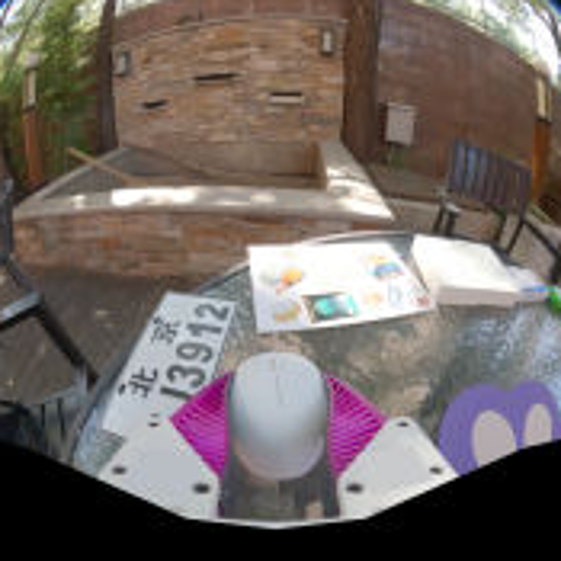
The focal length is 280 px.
[request] Looking at this photo, what's the depth of point <498, 363>, in m? No need to be exact.
[reply] 0.2 m.
[request] Taking 4 m as the threshold, is point <155, 84> beyond it from the camera? (yes/no)
[reply] No.
[request] Determine whether point <190, 139> or point <325, 280> is closer to the camera.
[reply] Point <325, 280>.
[request] What depth does the camera see point <373, 107> at, in m? No need to be exact.
[reply] 2.4 m.
[request] distance from camera to point <197, 46>, in m? No need to be exact.
[reply] 2.0 m.
[request] Depth estimate for point <251, 68>, please. Measure in m. No need to be exact.
[reply] 2.2 m.
[request] In three-dimensional space, how far apart are point <197, 46> and point <325, 280>, in m? No need to be exact.
[reply] 3.1 m.
